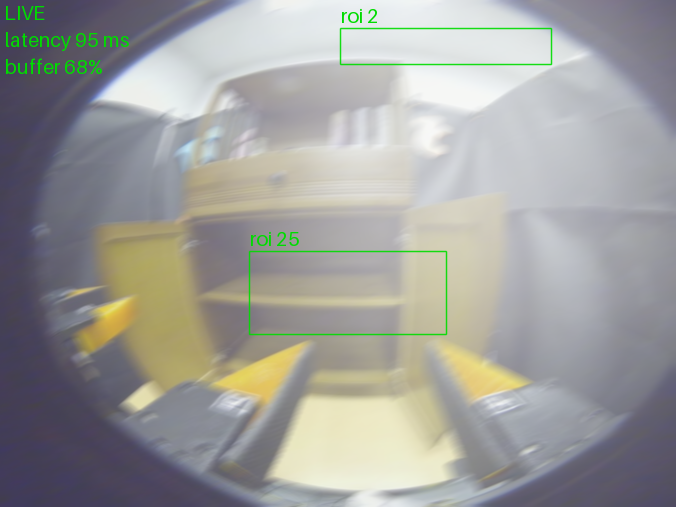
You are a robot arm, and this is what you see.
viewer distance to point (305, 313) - 88.5 centimeters
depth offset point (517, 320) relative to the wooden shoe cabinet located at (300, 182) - 26.7 centimeters
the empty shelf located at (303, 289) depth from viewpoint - 58.5 centimeters
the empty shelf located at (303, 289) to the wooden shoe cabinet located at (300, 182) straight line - 30.7 centimeters
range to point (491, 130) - 85.1 centimeters
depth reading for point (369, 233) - 82.4 centimeters
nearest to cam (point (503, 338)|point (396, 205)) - point (396, 205)
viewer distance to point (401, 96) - 44.4 centimeters
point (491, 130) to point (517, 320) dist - 114.7 centimeters
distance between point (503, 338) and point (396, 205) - 98.0 centimeters
